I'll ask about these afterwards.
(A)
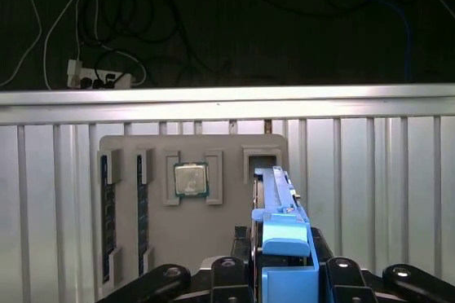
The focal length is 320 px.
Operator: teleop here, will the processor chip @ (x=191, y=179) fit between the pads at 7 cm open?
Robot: yes
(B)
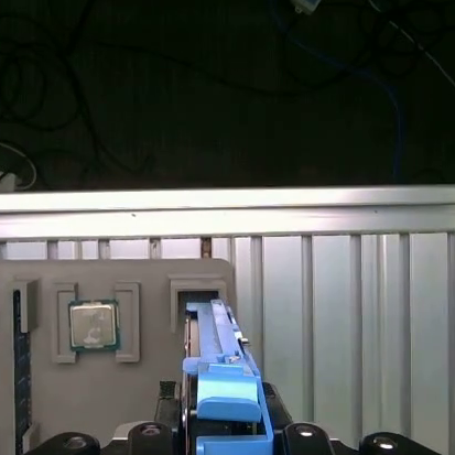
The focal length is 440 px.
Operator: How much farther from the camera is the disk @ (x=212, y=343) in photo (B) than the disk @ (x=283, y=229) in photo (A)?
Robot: 5 cm
